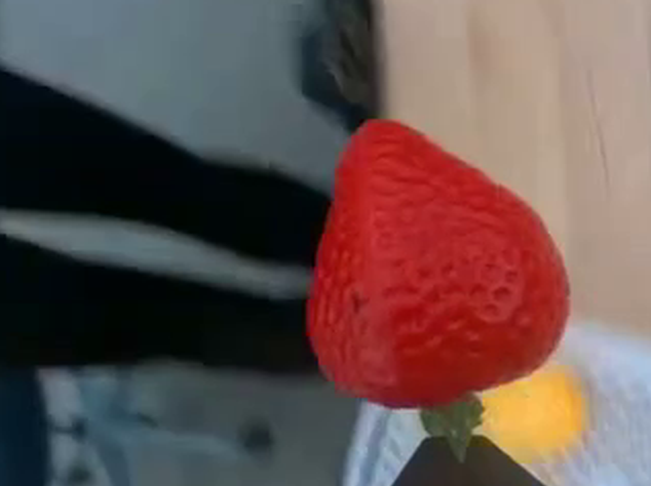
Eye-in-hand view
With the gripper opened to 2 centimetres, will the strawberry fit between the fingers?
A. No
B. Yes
A

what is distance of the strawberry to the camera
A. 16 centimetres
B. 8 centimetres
B

